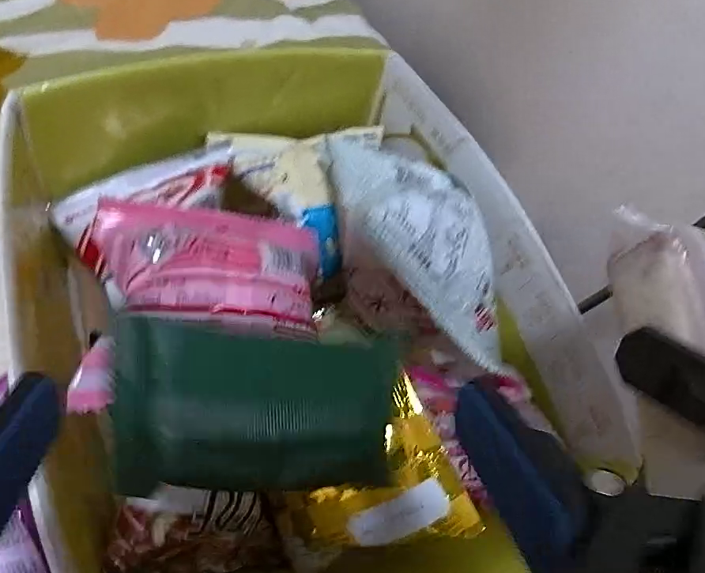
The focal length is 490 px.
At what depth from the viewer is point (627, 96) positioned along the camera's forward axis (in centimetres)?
64.1

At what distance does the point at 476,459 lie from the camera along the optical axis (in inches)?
4.05

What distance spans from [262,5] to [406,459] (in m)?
0.862

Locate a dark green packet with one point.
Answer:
(250, 400)

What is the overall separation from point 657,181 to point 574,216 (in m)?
0.181

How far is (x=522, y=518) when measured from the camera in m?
0.081

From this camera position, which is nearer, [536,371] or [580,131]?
[536,371]

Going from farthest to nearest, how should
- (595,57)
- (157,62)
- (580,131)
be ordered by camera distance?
(580,131) → (595,57) → (157,62)

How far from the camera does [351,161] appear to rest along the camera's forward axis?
226mm

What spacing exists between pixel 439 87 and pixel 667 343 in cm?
98.6

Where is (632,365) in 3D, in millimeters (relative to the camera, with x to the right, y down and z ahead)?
(78, 23, 116)

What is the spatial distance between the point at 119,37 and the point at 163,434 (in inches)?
30.08

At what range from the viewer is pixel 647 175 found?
2.144 feet

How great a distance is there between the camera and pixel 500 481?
0.300ft

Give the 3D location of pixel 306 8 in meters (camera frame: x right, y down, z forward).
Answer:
(-0.072, -0.543, 0.843)

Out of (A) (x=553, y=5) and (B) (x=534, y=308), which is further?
(A) (x=553, y=5)

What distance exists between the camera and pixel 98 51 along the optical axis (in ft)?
2.015

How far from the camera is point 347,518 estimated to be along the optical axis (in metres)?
0.194
